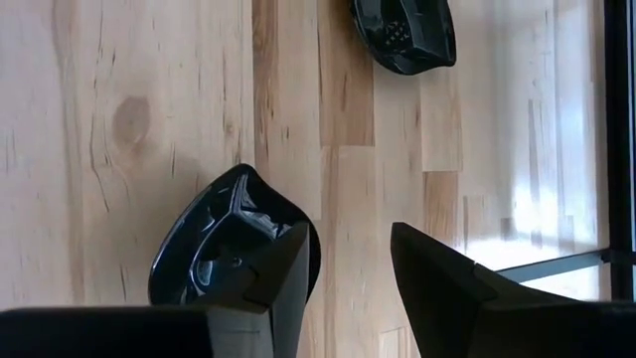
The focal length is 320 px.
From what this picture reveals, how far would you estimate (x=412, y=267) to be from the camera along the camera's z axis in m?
0.09

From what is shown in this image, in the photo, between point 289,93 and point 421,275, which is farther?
point 289,93

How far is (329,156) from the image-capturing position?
220mm

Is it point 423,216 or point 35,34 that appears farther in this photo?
point 423,216

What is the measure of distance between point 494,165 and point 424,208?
0.09 metres

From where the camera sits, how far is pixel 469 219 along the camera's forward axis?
275mm

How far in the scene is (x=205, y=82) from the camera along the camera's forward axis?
18.6 cm

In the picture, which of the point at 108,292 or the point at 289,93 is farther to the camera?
the point at 289,93

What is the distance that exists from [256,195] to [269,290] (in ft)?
0.39

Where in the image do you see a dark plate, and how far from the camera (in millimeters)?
[214,239], 179 millimeters

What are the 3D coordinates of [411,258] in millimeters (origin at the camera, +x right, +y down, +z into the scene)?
(23, 21, 86)

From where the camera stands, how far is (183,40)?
0.595 feet

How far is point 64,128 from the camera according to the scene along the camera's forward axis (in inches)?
6.23

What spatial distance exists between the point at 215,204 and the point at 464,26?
9.91 inches

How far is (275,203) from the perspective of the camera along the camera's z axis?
0.18 m

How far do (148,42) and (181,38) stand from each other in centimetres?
1.7

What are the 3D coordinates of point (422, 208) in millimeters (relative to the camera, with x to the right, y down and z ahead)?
(77, 23, 254)

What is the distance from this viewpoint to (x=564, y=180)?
1.091 ft
